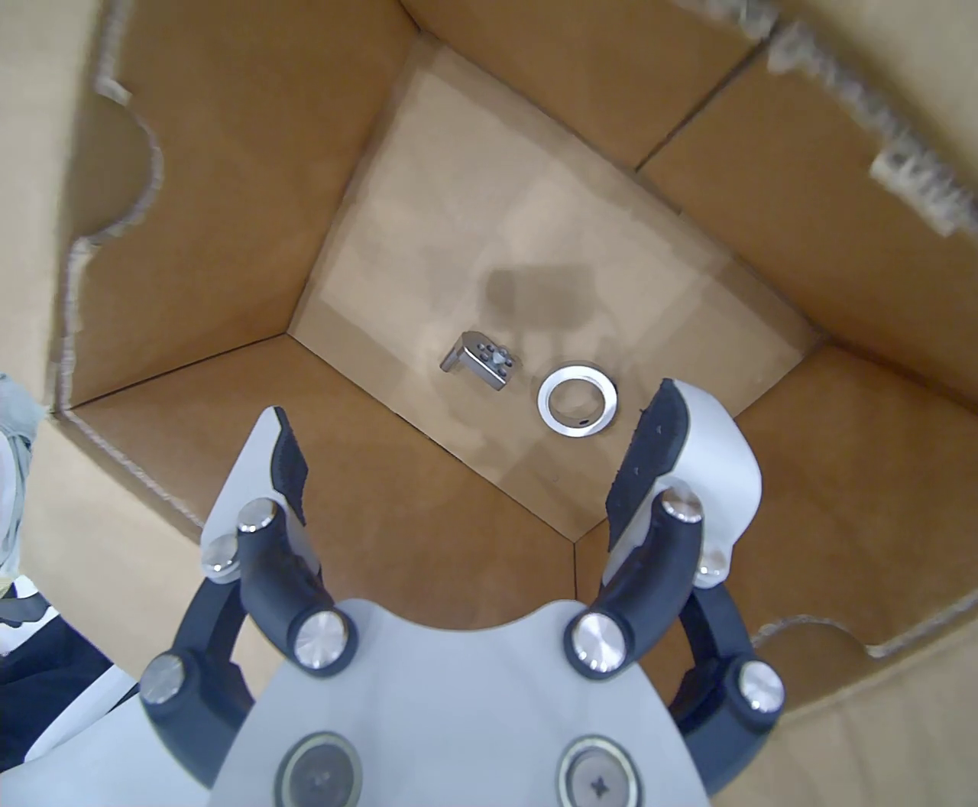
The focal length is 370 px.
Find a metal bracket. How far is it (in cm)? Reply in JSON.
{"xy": [481, 360], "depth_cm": 23.6}
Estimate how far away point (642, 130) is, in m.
0.140
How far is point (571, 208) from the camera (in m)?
0.209
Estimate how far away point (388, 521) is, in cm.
21.1
